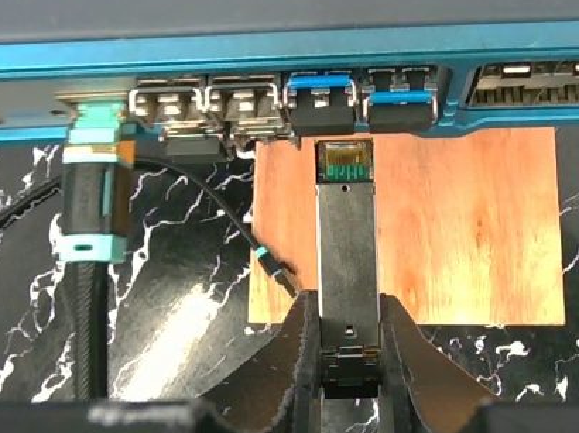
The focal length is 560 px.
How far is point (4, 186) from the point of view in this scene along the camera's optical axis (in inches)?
17.67

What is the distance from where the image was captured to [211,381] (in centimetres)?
39.9

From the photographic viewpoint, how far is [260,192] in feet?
1.34

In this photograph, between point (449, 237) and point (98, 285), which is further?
point (449, 237)

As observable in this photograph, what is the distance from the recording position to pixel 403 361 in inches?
3.72

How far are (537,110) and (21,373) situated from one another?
16.09 inches

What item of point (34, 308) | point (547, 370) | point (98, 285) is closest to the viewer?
point (98, 285)

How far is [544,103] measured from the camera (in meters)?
0.12

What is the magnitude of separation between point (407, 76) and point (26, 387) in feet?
1.33

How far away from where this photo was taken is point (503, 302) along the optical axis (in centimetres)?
37.2

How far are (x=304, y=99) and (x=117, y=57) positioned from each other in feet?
0.11

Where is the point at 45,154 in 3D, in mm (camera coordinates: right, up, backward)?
(-185, 47, -450)

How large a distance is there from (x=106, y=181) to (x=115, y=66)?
0.03 meters

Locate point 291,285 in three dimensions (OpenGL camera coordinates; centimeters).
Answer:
(0.2, -4.8, -38.3)

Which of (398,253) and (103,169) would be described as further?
(398,253)

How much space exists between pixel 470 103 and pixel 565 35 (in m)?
0.03

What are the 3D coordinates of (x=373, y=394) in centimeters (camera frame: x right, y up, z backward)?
(2.0, -4.1, -12.6)

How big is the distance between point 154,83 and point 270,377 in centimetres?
5.8

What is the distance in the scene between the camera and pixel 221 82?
0.345ft

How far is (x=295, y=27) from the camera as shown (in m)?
0.10

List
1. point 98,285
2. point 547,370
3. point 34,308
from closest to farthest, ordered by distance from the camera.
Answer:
point 98,285
point 547,370
point 34,308

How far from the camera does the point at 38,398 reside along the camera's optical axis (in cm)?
41.2

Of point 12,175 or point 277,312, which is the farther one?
point 12,175
